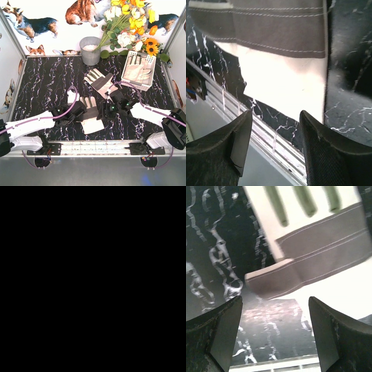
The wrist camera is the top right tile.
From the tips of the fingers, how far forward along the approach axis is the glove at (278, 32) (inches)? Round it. 3 in
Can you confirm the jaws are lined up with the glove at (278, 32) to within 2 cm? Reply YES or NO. NO
